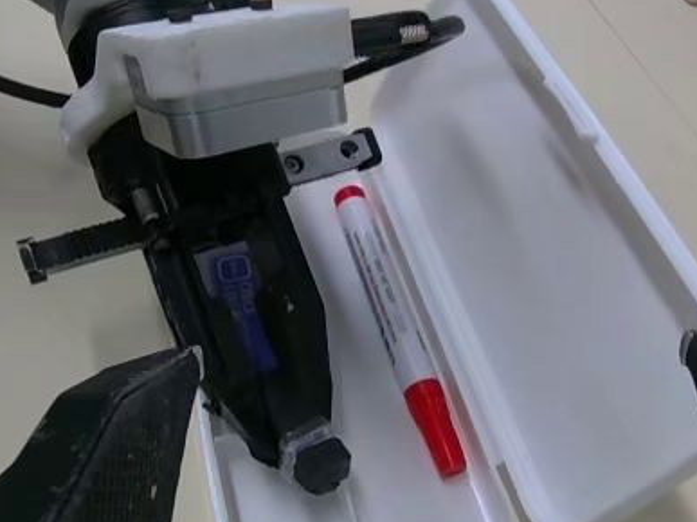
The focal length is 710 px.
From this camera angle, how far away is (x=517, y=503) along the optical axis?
0.747 ft

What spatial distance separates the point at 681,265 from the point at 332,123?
0.300 feet

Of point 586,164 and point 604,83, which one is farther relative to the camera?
point 604,83

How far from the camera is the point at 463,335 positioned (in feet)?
0.817

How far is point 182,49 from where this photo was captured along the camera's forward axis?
14.2 cm

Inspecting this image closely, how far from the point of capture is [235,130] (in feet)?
0.504

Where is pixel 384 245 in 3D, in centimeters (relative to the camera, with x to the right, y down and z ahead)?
(1.5, -0.6, 29.2)

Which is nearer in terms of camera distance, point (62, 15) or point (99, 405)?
point (99, 405)

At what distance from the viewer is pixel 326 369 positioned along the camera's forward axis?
21.5 centimetres

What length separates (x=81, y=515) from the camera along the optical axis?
0.065 meters

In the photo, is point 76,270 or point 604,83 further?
point 604,83

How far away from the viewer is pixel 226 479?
228 mm

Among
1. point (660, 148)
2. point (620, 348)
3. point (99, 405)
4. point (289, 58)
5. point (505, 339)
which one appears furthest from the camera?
point (660, 148)

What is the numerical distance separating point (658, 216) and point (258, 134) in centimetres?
10.3

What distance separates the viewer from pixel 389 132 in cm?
30.6

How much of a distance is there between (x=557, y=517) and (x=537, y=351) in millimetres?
49

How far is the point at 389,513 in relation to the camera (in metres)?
0.224

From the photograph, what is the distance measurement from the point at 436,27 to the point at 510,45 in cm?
3.9

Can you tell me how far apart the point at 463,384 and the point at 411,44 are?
0.374 ft

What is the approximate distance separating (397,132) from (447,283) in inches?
2.97

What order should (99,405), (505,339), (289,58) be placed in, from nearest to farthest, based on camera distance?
(99,405) < (289,58) < (505,339)

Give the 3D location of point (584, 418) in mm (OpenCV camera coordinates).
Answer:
(67, 45, 199)

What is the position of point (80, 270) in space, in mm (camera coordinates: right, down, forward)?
(-104, 4, 281)
